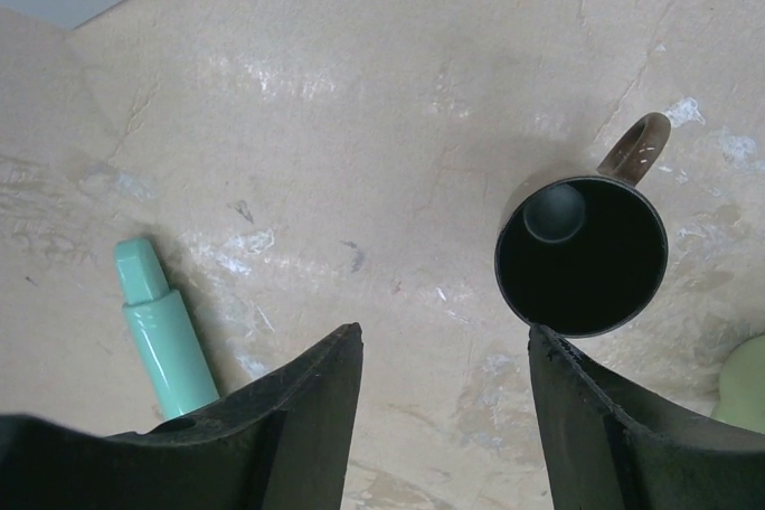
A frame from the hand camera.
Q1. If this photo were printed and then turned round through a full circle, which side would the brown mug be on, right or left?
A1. Right

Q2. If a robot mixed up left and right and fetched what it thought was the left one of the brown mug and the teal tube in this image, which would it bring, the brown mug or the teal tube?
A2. The brown mug

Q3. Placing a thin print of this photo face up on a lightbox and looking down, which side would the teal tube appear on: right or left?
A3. Left

